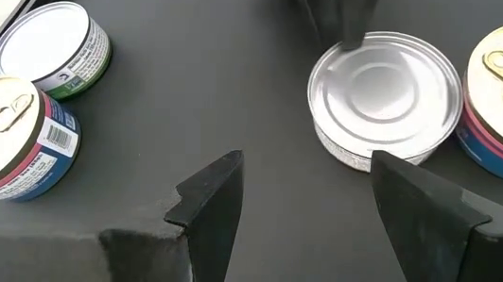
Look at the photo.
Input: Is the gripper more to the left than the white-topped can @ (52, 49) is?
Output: No
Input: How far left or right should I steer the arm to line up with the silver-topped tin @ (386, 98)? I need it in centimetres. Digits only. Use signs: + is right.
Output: 5.0
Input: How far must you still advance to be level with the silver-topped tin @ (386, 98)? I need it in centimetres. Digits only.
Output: 6.9
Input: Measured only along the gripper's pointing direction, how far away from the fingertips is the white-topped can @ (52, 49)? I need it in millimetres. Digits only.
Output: 154
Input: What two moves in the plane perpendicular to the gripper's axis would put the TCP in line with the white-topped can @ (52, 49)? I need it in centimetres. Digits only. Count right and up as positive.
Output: -19.5, 2.2
